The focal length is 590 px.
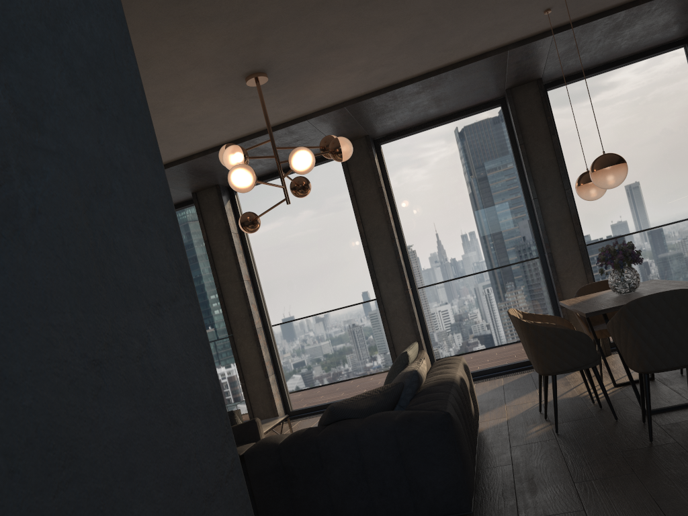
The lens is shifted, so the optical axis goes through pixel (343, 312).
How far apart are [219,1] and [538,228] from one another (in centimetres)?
435

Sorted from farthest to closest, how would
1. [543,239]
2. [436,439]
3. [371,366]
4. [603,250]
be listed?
[371,366] → [543,239] → [603,250] → [436,439]

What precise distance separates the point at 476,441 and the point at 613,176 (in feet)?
6.46

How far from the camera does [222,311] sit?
728 cm

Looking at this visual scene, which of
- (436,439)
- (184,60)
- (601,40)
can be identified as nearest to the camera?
(436,439)

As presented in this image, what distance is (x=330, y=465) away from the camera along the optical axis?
3005mm

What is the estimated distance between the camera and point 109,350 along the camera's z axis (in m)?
0.57

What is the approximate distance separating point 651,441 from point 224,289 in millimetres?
5166

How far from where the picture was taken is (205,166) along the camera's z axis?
631cm

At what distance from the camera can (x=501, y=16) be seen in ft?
15.0

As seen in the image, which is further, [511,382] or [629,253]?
[511,382]

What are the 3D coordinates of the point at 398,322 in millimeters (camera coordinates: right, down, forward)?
(620, 120, 6803)

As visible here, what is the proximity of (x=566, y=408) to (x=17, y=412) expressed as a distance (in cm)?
462

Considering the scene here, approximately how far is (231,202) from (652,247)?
16.0 ft

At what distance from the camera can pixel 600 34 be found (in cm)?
539

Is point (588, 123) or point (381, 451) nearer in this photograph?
point (381, 451)

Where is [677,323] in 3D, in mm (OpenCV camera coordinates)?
(1829, 61, 3253)

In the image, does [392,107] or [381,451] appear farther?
[392,107]

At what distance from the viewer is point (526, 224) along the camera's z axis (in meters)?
6.65

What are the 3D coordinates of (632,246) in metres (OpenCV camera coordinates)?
(2.09, -0.48, 4.30)

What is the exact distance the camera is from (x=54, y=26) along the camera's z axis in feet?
2.02

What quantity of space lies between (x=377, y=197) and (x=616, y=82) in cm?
280

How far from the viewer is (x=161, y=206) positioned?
73 cm
